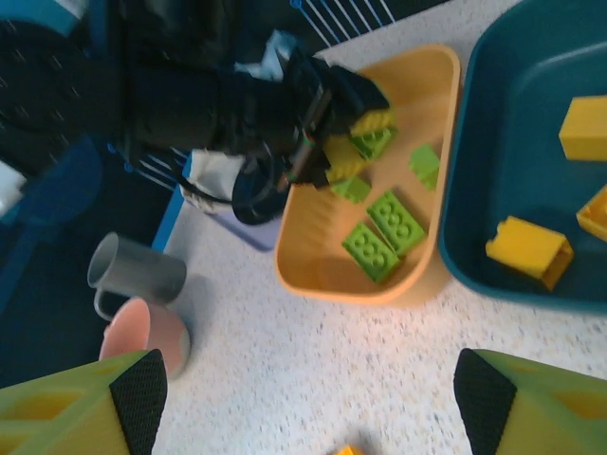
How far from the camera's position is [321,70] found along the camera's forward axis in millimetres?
248

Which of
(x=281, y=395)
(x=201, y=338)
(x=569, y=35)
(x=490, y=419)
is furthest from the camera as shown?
(x=201, y=338)

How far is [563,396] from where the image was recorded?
69 mm

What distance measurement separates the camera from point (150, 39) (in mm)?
204

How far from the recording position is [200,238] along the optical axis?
59.1 centimetres

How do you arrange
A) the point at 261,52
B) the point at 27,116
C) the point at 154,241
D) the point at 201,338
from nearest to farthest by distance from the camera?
the point at 27,116, the point at 201,338, the point at 261,52, the point at 154,241

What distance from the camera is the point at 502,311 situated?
0.897 ft

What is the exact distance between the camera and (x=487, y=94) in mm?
309

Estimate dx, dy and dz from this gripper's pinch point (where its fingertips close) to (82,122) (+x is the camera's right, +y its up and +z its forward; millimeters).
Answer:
(-111, 88, 89)

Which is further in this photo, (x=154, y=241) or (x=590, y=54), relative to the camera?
(x=154, y=241)

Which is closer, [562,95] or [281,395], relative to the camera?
[562,95]

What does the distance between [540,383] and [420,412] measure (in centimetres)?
24.2

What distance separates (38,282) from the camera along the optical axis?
1.934 ft

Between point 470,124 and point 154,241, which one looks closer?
point 470,124

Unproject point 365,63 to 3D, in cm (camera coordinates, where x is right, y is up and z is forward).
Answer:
(8.1, 22.6, 49.5)

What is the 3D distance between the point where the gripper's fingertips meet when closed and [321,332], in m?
0.29

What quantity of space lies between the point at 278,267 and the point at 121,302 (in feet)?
1.07

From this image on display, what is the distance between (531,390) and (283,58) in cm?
29.0

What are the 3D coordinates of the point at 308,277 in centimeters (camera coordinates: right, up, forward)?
(0.4, -4.6, 37.5)

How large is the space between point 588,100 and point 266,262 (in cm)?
34.8

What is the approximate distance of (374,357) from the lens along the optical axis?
0.32 metres

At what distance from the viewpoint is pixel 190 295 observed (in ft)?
1.80

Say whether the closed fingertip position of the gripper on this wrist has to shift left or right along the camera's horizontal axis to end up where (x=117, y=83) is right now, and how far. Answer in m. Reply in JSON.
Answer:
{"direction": "left", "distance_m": 0.096}

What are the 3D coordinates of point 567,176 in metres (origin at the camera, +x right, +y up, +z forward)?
(0.197, 0.041, 0.276)

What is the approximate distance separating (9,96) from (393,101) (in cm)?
34.0

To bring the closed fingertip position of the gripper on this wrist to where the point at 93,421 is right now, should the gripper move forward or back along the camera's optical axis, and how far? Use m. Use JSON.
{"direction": "back", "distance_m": 0.029}

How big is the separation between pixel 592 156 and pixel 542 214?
0.170 ft
